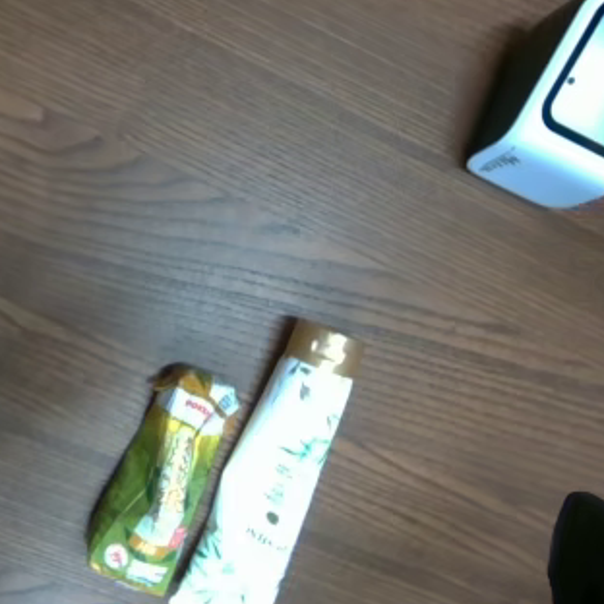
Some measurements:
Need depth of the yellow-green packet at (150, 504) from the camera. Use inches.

14.9 inches

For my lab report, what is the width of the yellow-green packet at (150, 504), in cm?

5.4 centimeters

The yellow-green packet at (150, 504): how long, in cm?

13.7 centimeters

